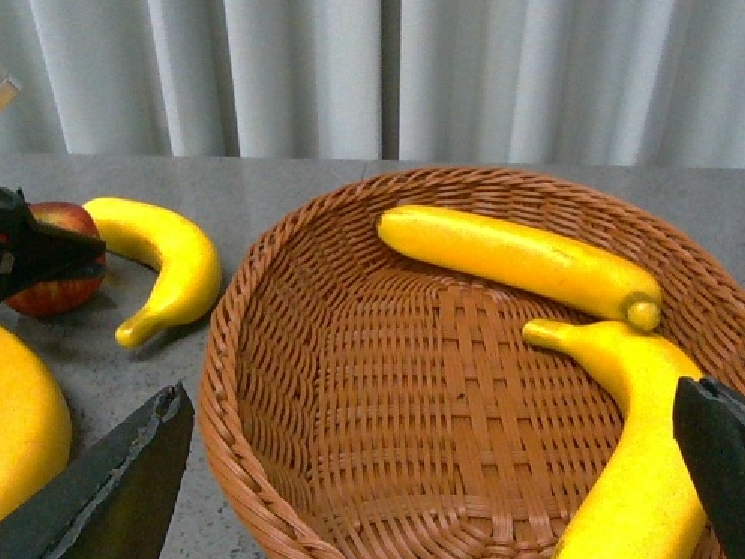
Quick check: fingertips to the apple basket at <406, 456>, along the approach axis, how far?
4.6 in
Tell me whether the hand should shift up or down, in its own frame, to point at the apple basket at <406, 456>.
down
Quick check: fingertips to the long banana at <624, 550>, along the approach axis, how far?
1.6 in
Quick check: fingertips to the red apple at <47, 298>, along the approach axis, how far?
8.8 in
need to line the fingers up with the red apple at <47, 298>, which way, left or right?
left
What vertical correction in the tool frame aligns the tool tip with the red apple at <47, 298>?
5.1 in down
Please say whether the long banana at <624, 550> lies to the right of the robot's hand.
yes
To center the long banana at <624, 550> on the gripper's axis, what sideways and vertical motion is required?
2.9 in to the right, 4.0 in down
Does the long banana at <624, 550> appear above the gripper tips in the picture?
no
